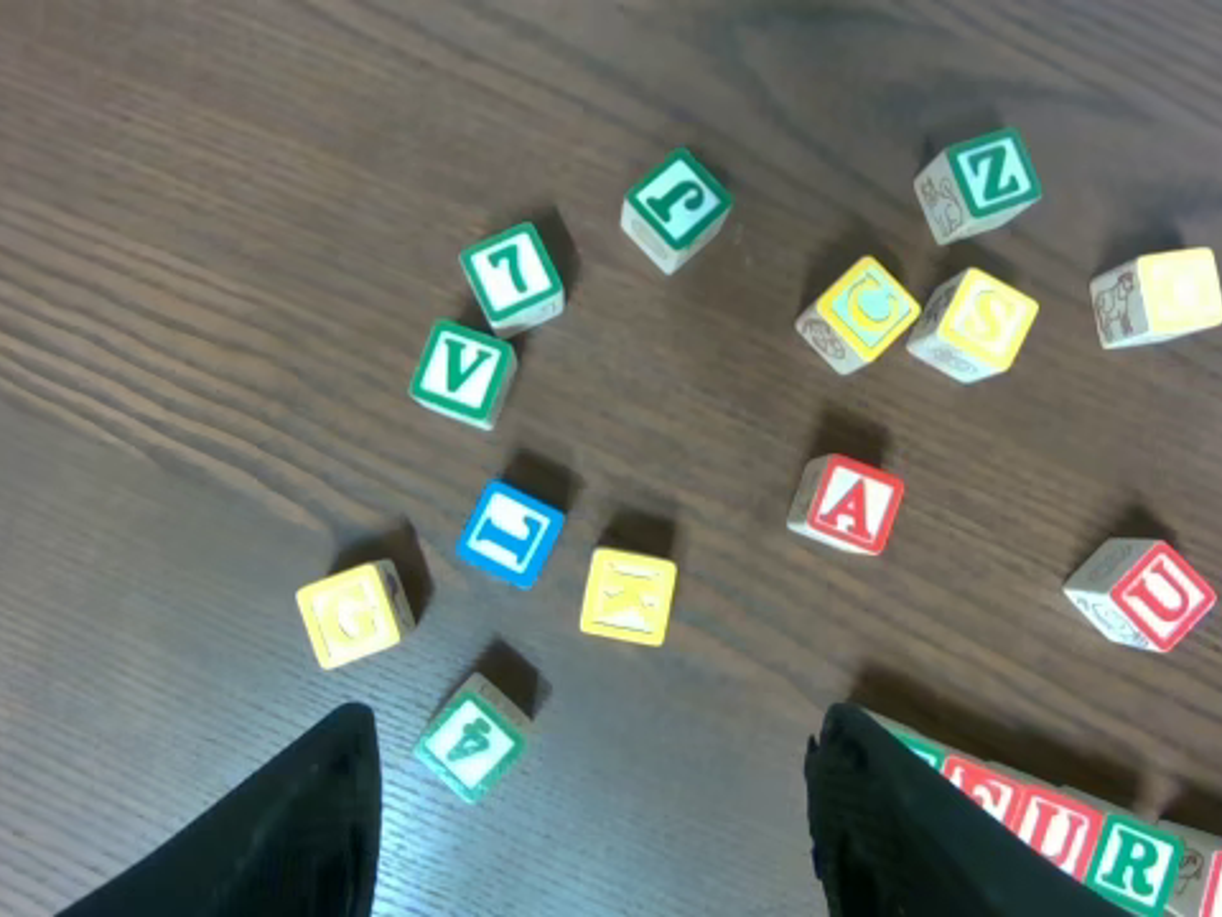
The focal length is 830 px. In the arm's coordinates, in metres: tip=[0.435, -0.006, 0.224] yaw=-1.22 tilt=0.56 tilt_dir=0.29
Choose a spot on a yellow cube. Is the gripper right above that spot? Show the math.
Yellow cube: pixel (630, 576)
Going straight down, the gripper lands at: (561, 604)
Offset right in the picture ~ 0.025 m
Offset up in the picture ~ 0.012 m
Picture right, in the arm's axes = (cos(yaw), sin(yaw)) = (cos(-1.22), sin(-1.22)) = (0.344, -0.939)
Picture up, in the arm's axes = (-sin(yaw), cos(yaw)) = (0.939, 0.344)
Move = offset right * picture right + offset up * picture up = 0.025 * (0.344, -0.939) + 0.012 * (0.939, 0.344) = (0.020, -0.019) m
Goal = tip + move = (0.435, -0.006) + (0.020, -0.019) = (0.455, -0.025) m
Distance to move = sqrt(0.020**2 + (-0.019)**2) = 0.028 m
Lined up (within 0.02 m)? 0.028 >= 0.02, so no
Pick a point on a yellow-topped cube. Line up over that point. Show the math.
Yellow-topped cube: pixel (864, 314)
Going straight down, the gripper lands at: (561, 604)
Offset right in the picture ~ 0.110 m
Offset up in the picture ~ 0.108 m
Picture right, in the arm's axes = (cos(yaw), sin(yaw)) = (cos(-1.22), sin(-1.22)) = (0.344, -0.939)
Picture up, in the arm's axes = (-sin(yaw), cos(yaw)) = (0.939, 0.344)
Move = offset right * picture right + offset up * picture up = 0.110 * (0.344, -0.939) + 0.108 * (0.939, 0.344) = (0.139, -0.066) m
Goal = tip + move = (0.435, -0.006) + (0.139, -0.066) = (0.574, -0.072) m
Distance to move = sqrt(0.139**2 + (-0.066)**2) = 0.154 m
Lined up before the move (within 0.02 m)? 0.154 >= 0.02, so no
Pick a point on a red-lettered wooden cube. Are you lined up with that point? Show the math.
Red-lettered wooden cube: pixel (846, 505)
Going straight down, the gripper lands at: (561, 604)
Offset right in the picture ~ 0.102 m
Offset up in the picture ~ 0.038 m
Picture right, in the arm's axes = (cos(yaw), sin(yaw)) = (cos(-1.22), sin(-1.22)) = (0.344, -0.939)
Picture up, in the arm's axes = (-sin(yaw), cos(yaw)) = (0.939, 0.344)
Move = offset right * picture right + offset up * picture up = 0.102 * (0.344, -0.939) + 0.038 * (0.939, 0.344) = (0.071, -0.083) m
Goal = tip + move = (0.435, -0.006) + (0.071, -0.083) = (0.506, -0.089) m
Distance to move = sqrt(0.071**2 + (-0.083)**2) = 0.109 m
Lined up (within 0.02 m)? 0.109 >= 0.02, so no
